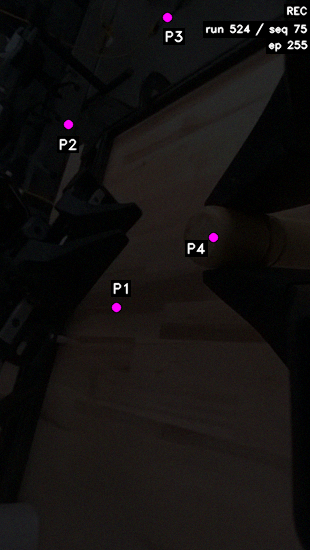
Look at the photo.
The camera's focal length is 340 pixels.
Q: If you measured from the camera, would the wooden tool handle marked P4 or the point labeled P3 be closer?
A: wooden tool handle marked P4
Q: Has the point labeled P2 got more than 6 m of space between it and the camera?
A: no
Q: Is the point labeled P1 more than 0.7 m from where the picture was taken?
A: no
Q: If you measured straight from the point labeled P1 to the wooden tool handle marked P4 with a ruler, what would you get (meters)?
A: 0.40
